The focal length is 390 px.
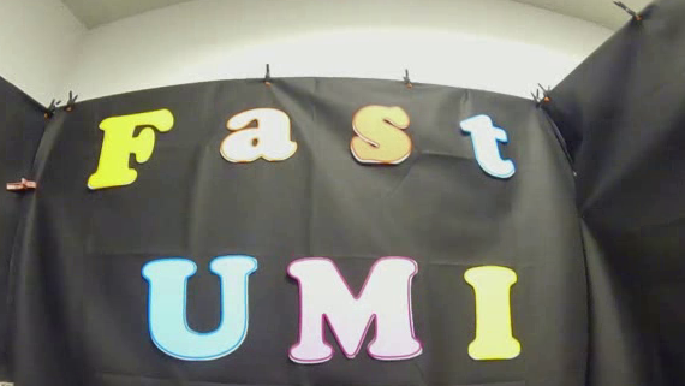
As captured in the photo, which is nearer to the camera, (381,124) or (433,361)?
(433,361)

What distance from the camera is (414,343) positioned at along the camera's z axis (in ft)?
3.110

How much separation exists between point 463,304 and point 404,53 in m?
1.107

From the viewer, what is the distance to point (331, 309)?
0.979 metres

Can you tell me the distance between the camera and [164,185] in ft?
3.650

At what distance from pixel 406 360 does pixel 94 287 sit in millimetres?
912

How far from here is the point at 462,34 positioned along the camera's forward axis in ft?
5.165

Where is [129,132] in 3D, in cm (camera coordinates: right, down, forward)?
(-70.8, -28.4, 120.7)

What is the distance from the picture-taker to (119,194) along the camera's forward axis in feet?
3.569

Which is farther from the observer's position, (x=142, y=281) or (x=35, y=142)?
(x=35, y=142)

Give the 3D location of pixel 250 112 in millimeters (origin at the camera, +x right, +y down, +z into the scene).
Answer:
(-296, -323, 1280)

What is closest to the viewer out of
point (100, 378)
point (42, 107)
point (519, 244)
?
point (100, 378)

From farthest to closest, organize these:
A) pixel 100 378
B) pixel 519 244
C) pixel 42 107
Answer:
pixel 42 107 > pixel 519 244 > pixel 100 378

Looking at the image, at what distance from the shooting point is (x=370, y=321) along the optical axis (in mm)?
971

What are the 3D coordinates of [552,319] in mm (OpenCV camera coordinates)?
(612, 371, 963)

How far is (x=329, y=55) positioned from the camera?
4.776ft

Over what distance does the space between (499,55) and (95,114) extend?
62.74 inches

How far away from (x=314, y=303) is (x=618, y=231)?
894mm

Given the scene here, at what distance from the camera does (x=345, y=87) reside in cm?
136.6

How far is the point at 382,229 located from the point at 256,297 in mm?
411

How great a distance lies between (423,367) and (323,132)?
2.805ft

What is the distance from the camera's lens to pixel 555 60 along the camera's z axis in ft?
5.037
